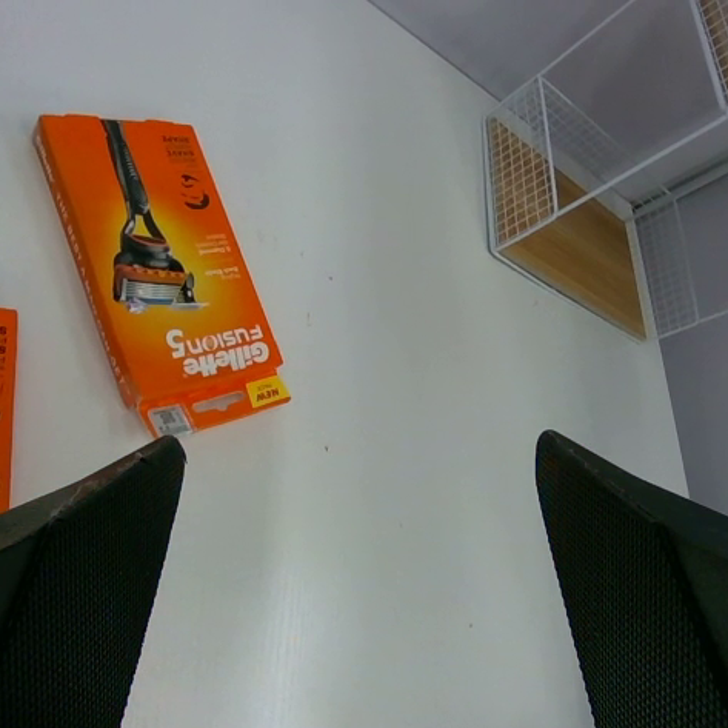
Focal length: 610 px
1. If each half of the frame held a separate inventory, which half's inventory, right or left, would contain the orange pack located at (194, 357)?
left
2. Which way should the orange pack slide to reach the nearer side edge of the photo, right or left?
left
